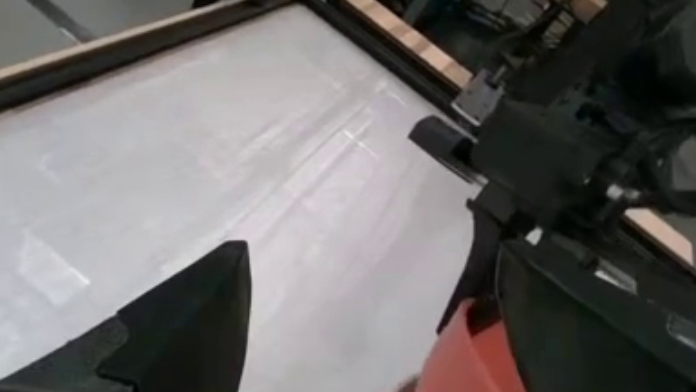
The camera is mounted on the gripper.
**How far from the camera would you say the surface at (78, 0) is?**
186.9 cm

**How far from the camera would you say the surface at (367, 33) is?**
91.5 cm

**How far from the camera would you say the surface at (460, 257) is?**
67.3 cm

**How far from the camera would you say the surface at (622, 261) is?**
28.7 cm

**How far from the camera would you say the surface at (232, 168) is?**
57.9 cm

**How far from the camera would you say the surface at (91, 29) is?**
181.2 cm

